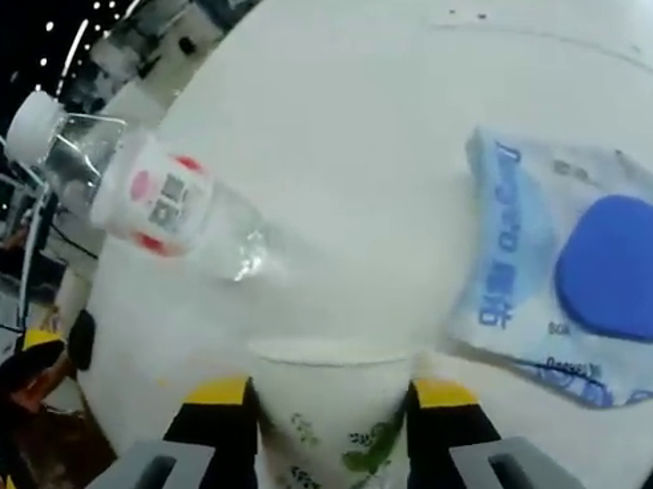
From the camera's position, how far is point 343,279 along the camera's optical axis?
0.160m

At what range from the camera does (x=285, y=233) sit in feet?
0.628

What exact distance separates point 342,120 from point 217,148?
0.148 m

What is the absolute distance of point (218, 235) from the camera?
14.9 centimetres

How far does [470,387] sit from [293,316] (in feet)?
0.355

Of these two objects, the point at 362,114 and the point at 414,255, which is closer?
the point at 414,255

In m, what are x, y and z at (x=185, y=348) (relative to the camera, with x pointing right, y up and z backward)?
(-0.116, -0.084, -0.199)

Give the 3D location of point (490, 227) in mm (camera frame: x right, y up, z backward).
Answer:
(68, 8, -104)

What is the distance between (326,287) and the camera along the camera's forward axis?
163mm

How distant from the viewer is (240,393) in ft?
0.279

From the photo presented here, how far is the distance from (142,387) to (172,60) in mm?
5185

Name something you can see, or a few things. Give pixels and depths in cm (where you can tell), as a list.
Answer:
- bottle (150,197): 11.0 cm
- blue disc (609,277)
- white paper cup (330,443): 7.6 cm

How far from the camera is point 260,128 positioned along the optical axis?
254mm

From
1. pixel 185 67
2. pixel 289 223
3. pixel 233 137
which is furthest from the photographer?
pixel 185 67

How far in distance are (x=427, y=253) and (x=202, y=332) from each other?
6.72 inches

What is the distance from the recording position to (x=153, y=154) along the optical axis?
0.108 m

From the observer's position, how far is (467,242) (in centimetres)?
13.6

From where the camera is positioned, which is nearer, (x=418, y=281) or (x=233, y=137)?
(x=418, y=281)
